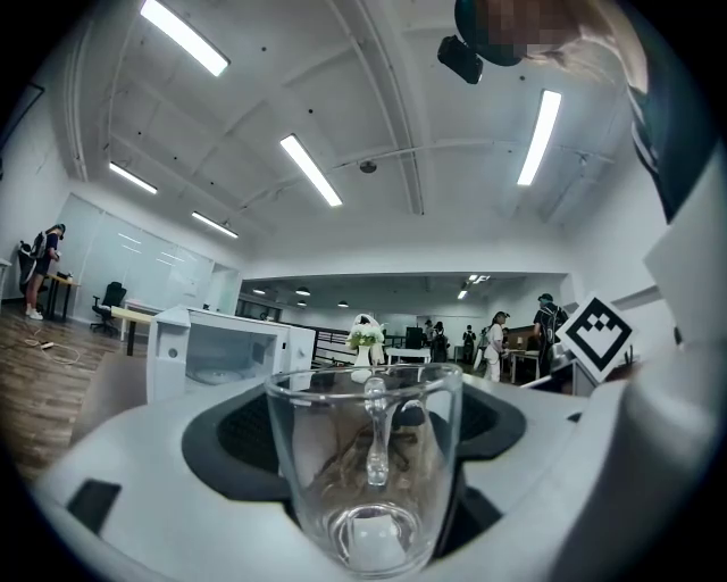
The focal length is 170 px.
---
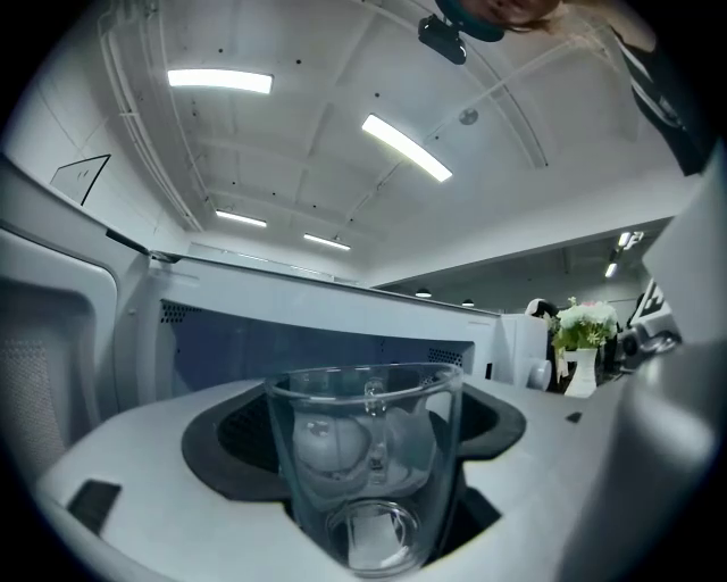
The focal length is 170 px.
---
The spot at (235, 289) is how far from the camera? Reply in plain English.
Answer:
The depth is 0.10 m.
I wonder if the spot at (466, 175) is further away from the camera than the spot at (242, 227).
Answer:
no
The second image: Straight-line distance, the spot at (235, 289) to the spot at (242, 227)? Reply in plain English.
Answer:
approx 5.79 m
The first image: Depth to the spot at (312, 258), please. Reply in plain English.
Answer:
About 4.12 m from the camera.
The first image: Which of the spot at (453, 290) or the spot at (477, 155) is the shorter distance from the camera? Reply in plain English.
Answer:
Should be the spot at (477, 155).
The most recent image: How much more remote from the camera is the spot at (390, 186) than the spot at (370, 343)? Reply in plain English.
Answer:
The spot at (390, 186) sits 2.93 m further back.
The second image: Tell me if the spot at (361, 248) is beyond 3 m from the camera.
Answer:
yes
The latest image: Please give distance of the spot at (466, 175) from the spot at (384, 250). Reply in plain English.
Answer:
Estimated: 3.09 m.
